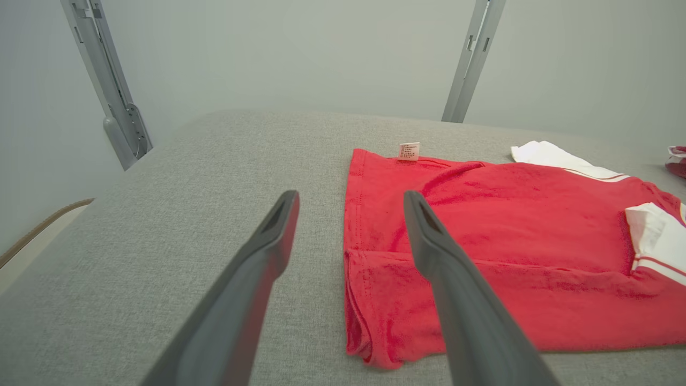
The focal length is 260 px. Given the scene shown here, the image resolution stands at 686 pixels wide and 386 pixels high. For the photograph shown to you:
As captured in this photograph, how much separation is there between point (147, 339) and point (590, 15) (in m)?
1.07

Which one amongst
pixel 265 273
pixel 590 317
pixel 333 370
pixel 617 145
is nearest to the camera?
pixel 265 273

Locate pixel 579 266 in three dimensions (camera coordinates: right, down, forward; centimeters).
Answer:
(21.6, 7.5, 23.1)

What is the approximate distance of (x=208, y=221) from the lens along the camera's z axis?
0.831 ft

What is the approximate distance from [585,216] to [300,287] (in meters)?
0.32

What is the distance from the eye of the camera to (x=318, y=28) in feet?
2.22

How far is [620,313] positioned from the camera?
7.95 inches

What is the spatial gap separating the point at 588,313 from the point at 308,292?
0.23m

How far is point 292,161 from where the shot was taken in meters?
0.34

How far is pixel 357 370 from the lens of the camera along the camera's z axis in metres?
0.18

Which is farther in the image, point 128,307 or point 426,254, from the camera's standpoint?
point 128,307

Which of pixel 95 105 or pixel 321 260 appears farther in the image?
pixel 95 105

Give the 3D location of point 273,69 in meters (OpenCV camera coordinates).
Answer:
(-0.197, -0.324, 0.735)

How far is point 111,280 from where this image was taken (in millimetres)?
203

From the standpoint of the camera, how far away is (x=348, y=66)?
731mm

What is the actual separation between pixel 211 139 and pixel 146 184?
0.378ft

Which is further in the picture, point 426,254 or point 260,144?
point 260,144

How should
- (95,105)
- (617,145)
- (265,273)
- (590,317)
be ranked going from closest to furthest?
(265,273) → (590,317) → (617,145) → (95,105)

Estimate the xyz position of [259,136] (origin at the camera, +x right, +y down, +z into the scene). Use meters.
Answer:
(-0.125, -0.072, 0.393)

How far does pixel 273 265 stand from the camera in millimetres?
78

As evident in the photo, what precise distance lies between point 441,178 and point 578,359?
193 mm

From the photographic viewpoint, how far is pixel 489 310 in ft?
0.20

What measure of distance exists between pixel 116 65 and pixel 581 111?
4.584 ft
